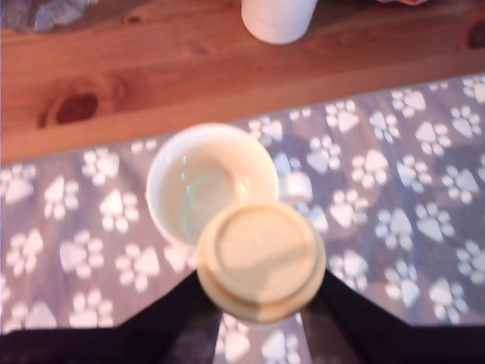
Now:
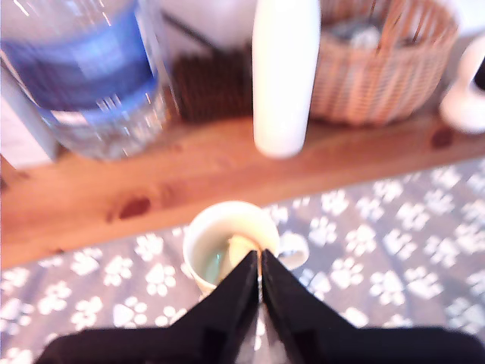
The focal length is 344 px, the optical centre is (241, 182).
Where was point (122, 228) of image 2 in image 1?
[61, 137]
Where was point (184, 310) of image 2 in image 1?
[152, 250]
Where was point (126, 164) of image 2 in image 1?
[58, 41]
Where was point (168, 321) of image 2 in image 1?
[132, 264]
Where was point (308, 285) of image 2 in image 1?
[302, 222]
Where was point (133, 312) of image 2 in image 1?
[86, 253]
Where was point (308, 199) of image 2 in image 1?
[308, 111]
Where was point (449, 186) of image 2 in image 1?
[479, 103]
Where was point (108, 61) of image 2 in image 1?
out of view
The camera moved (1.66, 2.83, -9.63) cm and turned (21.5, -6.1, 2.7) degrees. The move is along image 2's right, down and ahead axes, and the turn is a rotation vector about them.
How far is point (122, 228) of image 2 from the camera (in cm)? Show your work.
In image 1: (61, 137)
Lens distortion: small
With the camera's turn undone = (61, 137) rotated by (-21.5, 6.1, -2.7) degrees = (103, 275)
Shift in y = 275 - 228 = 47 px
Pixels from centre = 275 - 182 = 93 px
Depth = (focal length * move down - pixels from centre * move ahead) / shift = (344 * 2.83 - 93 * (-9.63)) / 47 = (973.52 - (-895.59)) / 47 = 1869.11 / 47 = 39.8 cm
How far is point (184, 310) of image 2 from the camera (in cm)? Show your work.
In image 1: (152, 250)
Lens distortion: small
With the camera's turn undone = (152, 250) rotated by (-21.5, 6.1, -2.7) degrees = (186, 403)
Shift in y = 403 - 310 = 93 px
Pixels from centre = 403 - 182 = 221 px
Depth = (focal length * move down - pixels from centre * move ahead) / shift = (344 * 2.83 - 221 * (-9.63)) / 93 = (973.52 - (-2128.23)) / 93 = 3101.75 / 93 = 33.4 cm
